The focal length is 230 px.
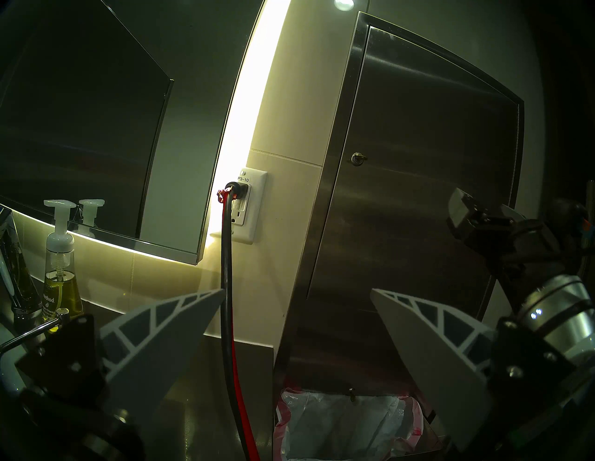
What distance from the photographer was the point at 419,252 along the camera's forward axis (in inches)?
15.91

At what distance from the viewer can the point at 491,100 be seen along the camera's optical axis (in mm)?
381

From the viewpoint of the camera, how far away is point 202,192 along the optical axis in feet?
0.991

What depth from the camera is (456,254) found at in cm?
41.3

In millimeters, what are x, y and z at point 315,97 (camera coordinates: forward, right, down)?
(356, 30, -221)

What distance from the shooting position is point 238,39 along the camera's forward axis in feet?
0.923

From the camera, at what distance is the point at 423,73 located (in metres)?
0.362

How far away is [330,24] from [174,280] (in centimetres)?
52.5

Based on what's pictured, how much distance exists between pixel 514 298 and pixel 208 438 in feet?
1.261

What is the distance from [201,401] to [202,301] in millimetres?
310

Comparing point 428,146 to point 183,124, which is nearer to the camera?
point 183,124

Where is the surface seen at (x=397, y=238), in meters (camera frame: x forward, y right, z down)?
(0.396, 0.181, 0.013)

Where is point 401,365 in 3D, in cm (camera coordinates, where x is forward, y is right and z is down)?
(44.8, 22.6, 28.7)

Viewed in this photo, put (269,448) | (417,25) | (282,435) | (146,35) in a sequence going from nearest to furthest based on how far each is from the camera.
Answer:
1. (269,448)
2. (146,35)
3. (417,25)
4. (282,435)

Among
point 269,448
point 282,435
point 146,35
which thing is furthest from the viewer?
point 282,435

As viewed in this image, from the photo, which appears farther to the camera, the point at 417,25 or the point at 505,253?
the point at 417,25

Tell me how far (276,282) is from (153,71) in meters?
0.383

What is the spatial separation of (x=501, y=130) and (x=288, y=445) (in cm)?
85.1

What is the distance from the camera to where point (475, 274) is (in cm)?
42.3

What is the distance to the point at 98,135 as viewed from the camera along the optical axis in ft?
0.912

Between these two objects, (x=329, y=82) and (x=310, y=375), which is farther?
(x=310, y=375)

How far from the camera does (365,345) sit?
42.8 centimetres

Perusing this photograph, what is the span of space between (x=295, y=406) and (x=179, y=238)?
16.52 inches
